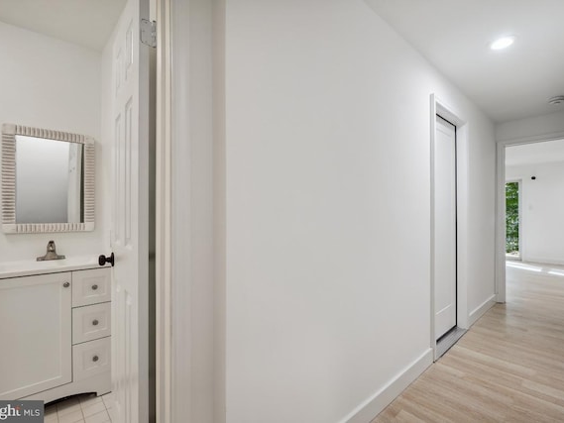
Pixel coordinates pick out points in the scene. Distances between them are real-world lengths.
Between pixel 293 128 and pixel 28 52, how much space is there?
2310mm

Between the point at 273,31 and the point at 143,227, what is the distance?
98 centimetres

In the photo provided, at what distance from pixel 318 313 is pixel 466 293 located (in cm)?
241

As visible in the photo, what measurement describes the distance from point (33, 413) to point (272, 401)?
150 centimetres

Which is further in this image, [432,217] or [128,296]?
[432,217]

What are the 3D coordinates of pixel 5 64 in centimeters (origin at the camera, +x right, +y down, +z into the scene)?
(-200, -106, 213)

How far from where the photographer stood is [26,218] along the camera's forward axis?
85.0 inches

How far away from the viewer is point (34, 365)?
1849 mm

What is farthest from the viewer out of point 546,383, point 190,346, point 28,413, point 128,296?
point 546,383

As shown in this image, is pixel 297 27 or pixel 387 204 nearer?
pixel 297 27

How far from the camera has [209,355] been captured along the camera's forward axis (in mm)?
1118

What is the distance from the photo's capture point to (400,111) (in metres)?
2.00

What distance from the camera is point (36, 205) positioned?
2195 millimetres

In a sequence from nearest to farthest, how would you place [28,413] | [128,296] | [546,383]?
[128,296] < [28,413] < [546,383]

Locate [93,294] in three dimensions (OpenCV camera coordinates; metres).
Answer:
(-1.32, 0.58, 2.04)

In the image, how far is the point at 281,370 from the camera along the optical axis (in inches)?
48.5

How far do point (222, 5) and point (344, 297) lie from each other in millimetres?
1457

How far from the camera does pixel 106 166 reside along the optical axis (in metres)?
2.41

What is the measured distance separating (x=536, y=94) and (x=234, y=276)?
12.6 ft

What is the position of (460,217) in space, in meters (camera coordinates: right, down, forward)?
(1.93, 0.07, 2.99)

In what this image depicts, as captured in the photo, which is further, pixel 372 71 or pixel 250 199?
pixel 372 71

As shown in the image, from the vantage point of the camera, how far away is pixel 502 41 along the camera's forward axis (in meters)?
2.04

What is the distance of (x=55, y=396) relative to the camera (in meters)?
1.90
